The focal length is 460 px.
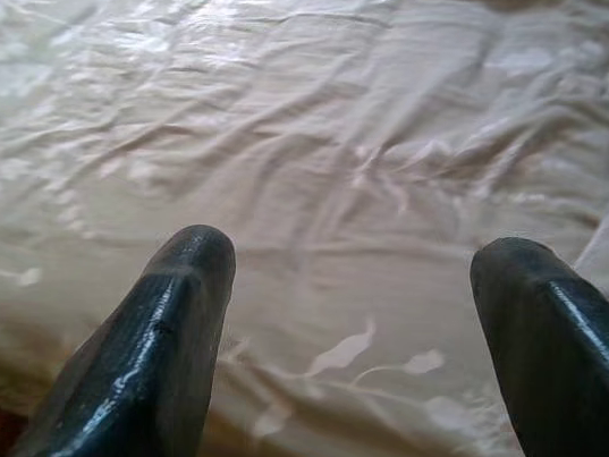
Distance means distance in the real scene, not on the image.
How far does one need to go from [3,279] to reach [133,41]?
1.235 ft

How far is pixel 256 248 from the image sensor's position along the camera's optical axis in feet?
1.441

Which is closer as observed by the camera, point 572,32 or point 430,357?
point 430,357

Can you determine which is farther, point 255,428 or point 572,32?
point 572,32

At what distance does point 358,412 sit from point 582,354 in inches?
12.46

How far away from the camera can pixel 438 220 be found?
16.98 inches

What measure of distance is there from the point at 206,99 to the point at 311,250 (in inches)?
10.14

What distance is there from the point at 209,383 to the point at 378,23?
625mm

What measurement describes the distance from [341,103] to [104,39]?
1.240 feet

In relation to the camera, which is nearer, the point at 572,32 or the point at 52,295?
the point at 52,295

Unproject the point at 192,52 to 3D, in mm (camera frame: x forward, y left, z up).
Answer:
(623, 153, 240)

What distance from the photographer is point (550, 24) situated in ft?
1.878

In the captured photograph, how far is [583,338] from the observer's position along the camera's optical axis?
0.203 feet

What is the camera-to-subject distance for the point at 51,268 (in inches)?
17.96

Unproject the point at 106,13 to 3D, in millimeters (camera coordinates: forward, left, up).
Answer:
(699, 302, 328)

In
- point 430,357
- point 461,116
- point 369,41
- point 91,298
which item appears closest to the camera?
point 430,357

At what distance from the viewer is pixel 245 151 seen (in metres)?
0.508

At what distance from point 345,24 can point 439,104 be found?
0.663 feet

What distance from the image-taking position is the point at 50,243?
0.472m

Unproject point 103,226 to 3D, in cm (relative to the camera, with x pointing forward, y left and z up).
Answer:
(47.6, 20.7, 0.2)

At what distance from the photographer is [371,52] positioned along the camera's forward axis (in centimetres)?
58.2

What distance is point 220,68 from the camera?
1.958 ft

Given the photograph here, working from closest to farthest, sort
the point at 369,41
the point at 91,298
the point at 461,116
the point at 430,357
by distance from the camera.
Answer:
the point at 430,357, the point at 91,298, the point at 461,116, the point at 369,41
